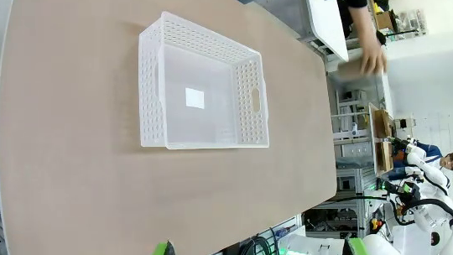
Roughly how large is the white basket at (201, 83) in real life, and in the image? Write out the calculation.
True size ~ 21.5 cm
Edges: (201, 26), (204, 148)
Size in the image = sqrt((204 - 201)**2 + (148 - 26)**2) = 122 px
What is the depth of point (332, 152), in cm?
119.4
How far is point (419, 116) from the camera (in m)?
4.241
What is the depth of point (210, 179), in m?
0.588
